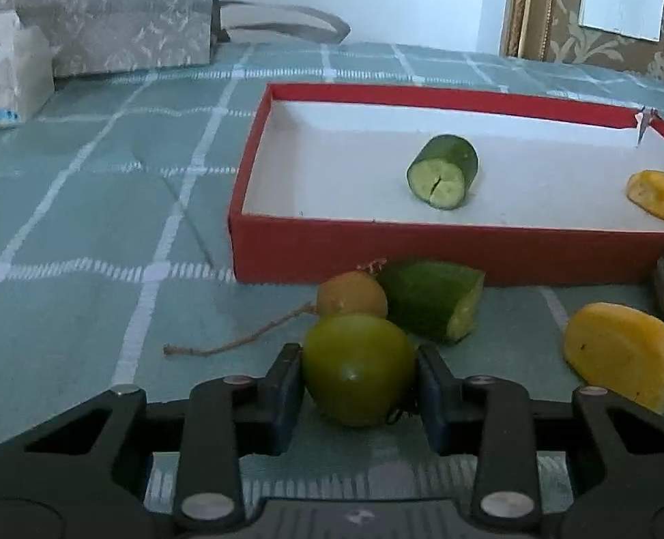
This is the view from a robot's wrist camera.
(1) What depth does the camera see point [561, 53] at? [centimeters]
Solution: 70.8 centimeters.
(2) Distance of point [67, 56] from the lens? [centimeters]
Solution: 43.7 centimeters.
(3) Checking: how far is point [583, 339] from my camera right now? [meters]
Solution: 0.176 meters.
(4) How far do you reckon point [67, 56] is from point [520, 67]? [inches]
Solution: 21.4 inches.
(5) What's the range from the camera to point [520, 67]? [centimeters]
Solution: 59.8 centimeters.
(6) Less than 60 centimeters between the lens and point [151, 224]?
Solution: Yes.
